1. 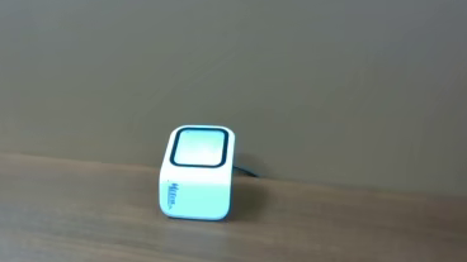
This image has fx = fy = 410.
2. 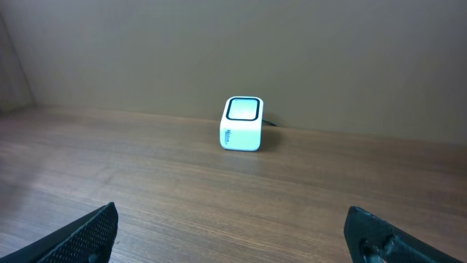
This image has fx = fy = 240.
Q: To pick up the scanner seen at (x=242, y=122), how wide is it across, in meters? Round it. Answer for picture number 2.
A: 0.09
